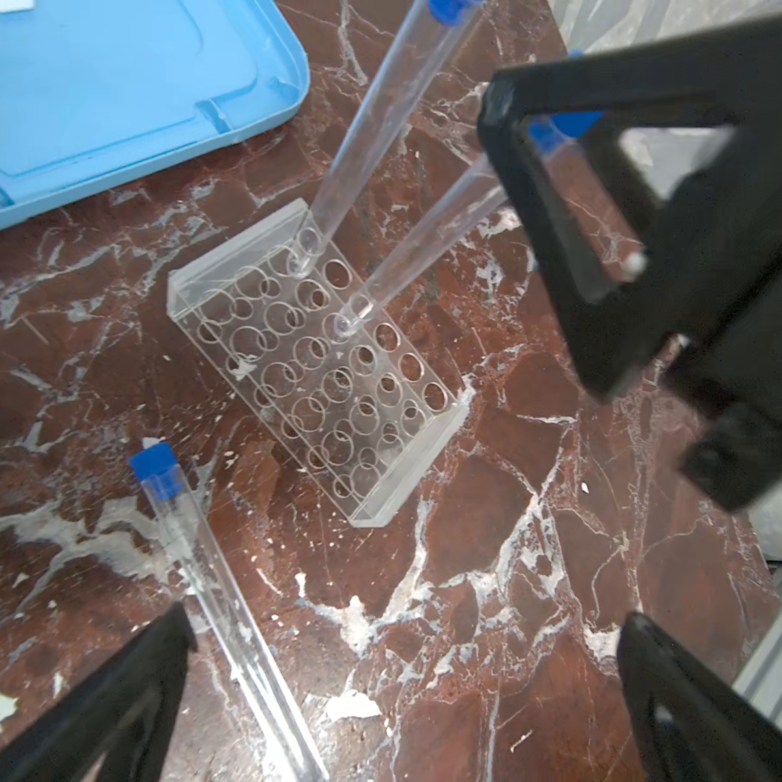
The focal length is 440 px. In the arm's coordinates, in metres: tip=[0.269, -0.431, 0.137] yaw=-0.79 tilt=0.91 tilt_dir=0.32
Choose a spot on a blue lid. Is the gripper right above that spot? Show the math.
Blue lid: pixel (153, 463)
Spot straight below the gripper: (258, 593)
Gap right in the image ≈ -0.050 m
Gap up in the image ≈ 0.049 m
Image right, in the arm's axes = (cos(yaw), sin(yaw)) = (cos(-0.79), sin(-0.79)) = (0.704, -0.710)
Image up, in the arm's axes = (-sin(yaw), cos(yaw)) = (0.710, 0.704)
Move = gap right * image right + gap up * image up = -0.050 * (0.704, -0.710) + 0.049 * (0.710, 0.704) = (0.000, 0.070) m
Target = tip + move = (0.269, -0.431) + (0.000, 0.070) = (0.269, -0.361) m
Distance to move = sqrt(0.000^2 + 0.070^2) = 0.070 m
Lined up (within 0.02 m)? 0.070 >= 0.02, so no
